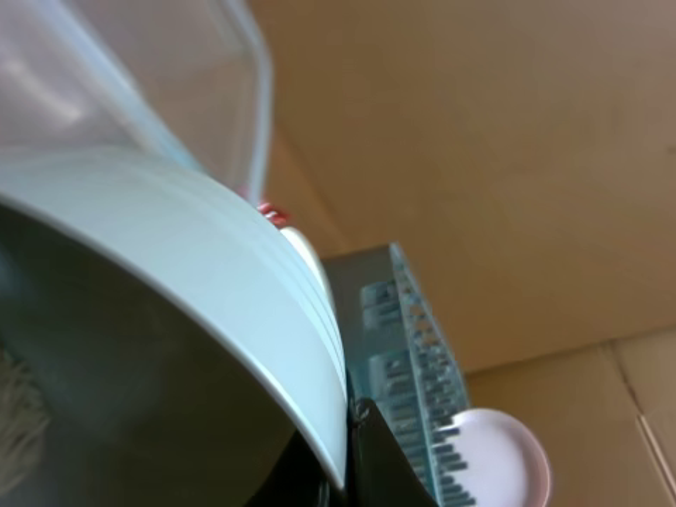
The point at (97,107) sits 29.5 centimetres from the camera.
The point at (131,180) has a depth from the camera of 7.3 centimetres.
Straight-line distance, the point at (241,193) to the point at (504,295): 85.4 centimetres.
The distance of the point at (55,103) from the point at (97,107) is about 3.4 centimetres.
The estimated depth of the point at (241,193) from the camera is 23.5 centimetres.
